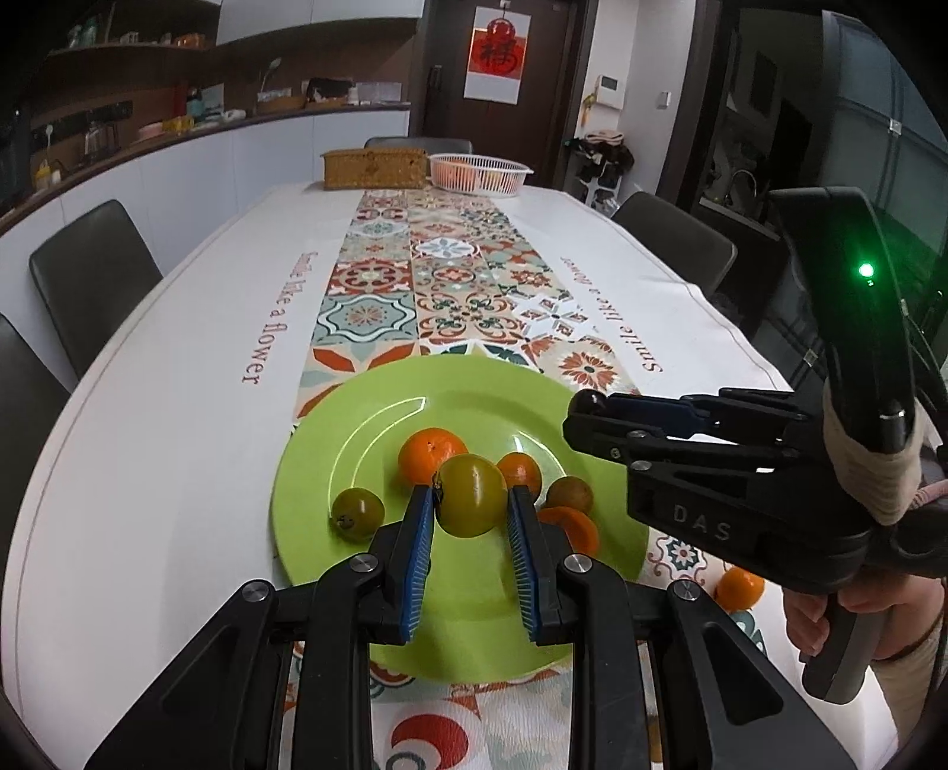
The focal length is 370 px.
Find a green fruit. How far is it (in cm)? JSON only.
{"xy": [356, 514], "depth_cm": 16.7}
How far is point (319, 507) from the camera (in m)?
0.179
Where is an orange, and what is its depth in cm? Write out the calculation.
Position in the image: (426, 448)
Opposite edges: (402, 476), (451, 433)
Size in pixels = √((451 − 402)² + (476 − 433)²) = 65 px
Actual size ≈ 3.6 cm
Depth = focal length × actual size ÷ size in pixels = 370 × 3.6 ÷ 65 = 20.5 cm
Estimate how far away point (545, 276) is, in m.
0.453
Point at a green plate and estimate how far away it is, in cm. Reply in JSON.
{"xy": [502, 407], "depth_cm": 25.6}
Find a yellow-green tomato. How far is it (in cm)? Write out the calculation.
Position in the image: (468, 482)
Opposite edges: (467, 453), (474, 537)
Size in pixels = √((474 − 467)² + (537 − 453)²) = 84 px
Actual size ≈ 2.9 cm
Depth = focal length × actual size ÷ size in pixels = 370 × 2.9 ÷ 84 = 12.8 cm
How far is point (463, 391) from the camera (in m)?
0.259
